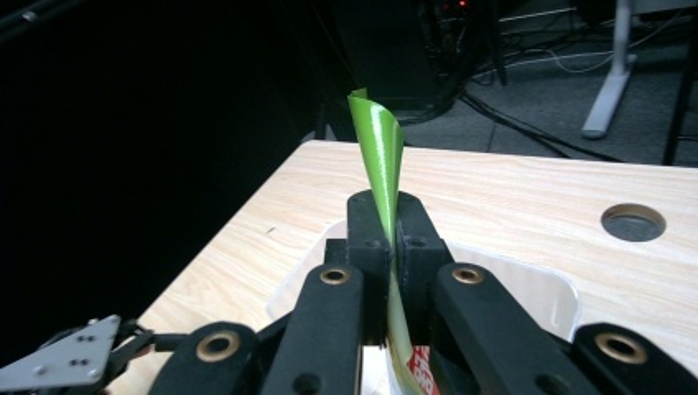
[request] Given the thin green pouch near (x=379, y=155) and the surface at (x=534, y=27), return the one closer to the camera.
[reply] It looks like the thin green pouch near (x=379, y=155) is nearer.
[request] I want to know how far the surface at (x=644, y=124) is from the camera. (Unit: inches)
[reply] About 50.1 in.
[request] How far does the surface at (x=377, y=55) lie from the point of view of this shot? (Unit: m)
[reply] Roughly 1.662 m.
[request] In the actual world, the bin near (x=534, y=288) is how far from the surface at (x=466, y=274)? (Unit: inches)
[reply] Roughly 9.3 in.
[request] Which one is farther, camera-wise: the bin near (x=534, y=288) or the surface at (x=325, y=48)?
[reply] The surface at (x=325, y=48) is the more distant one.
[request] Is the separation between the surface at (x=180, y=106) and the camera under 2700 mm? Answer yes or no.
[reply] Yes
